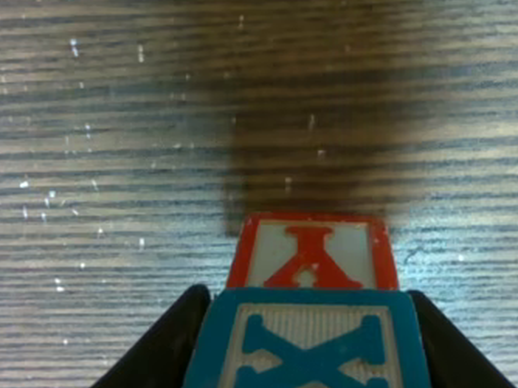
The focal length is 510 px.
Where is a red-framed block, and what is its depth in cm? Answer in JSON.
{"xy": [320, 250], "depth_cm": 9.5}
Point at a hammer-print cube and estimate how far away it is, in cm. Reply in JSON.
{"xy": [300, 348], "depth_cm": 6.7}
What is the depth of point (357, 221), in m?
0.11
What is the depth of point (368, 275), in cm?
8.9
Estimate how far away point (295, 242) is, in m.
0.10
